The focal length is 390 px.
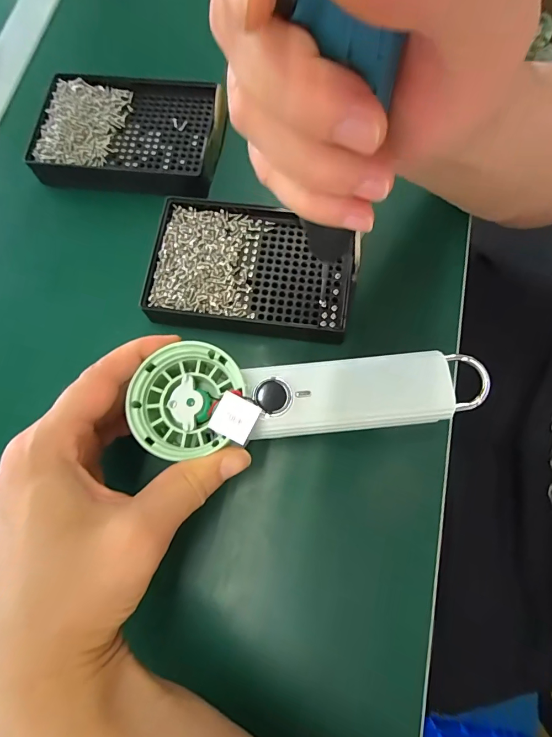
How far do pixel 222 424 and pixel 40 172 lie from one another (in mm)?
258

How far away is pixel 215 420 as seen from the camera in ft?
0.632

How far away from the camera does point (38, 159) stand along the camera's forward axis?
29.4cm

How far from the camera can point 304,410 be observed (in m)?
0.216

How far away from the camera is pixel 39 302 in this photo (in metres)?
0.352

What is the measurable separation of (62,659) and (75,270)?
0.312 metres

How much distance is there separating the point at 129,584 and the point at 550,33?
148.3cm

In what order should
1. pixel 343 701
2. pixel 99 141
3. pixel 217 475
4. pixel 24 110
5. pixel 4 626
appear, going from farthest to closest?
1. pixel 24 110
2. pixel 99 141
3. pixel 343 701
4. pixel 217 475
5. pixel 4 626

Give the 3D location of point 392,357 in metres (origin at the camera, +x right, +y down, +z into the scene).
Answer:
(0.069, -0.007, 0.231)

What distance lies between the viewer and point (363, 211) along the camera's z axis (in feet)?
0.472

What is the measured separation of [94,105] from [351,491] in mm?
351

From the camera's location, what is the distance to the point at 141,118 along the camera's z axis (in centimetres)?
31.1

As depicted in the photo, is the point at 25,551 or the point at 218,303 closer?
the point at 25,551

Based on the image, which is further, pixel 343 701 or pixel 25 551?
pixel 343 701

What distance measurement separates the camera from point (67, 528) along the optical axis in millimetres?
151

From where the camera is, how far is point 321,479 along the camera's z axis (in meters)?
0.257

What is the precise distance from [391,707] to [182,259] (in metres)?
0.293

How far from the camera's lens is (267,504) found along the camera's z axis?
0.245 metres

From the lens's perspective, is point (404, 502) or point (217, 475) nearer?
point (217, 475)

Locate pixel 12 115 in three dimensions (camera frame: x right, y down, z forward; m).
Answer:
(-0.231, -0.222, 0.344)

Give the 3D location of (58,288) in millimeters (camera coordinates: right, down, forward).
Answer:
(-198, -73, 358)

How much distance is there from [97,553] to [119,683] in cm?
5.7

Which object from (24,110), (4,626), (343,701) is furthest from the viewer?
(24,110)
